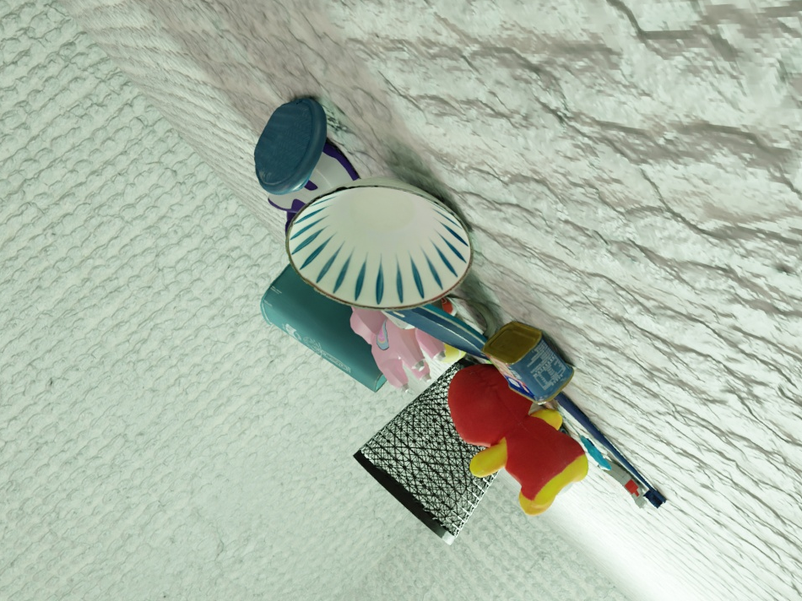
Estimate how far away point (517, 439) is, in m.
0.977
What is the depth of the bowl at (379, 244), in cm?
74.9
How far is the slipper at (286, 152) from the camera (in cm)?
83.2
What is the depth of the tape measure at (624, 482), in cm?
101.7
